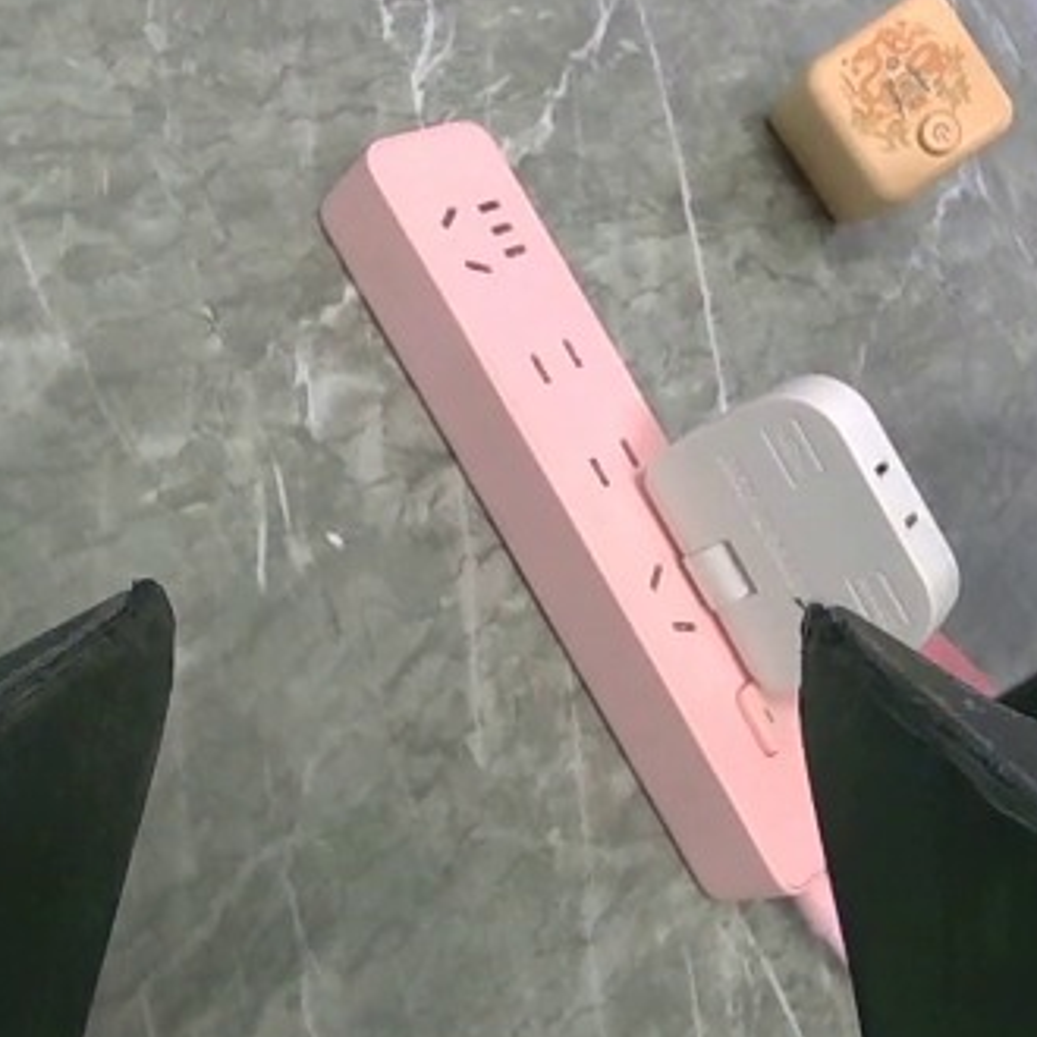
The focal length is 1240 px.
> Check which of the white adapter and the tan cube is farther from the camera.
Of the white adapter and the tan cube, the camera is farther from the tan cube.
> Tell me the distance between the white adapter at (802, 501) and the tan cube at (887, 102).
The tan cube lies at a distance from the white adapter of about 199 mm.
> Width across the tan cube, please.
The tan cube measures 69 mm across.
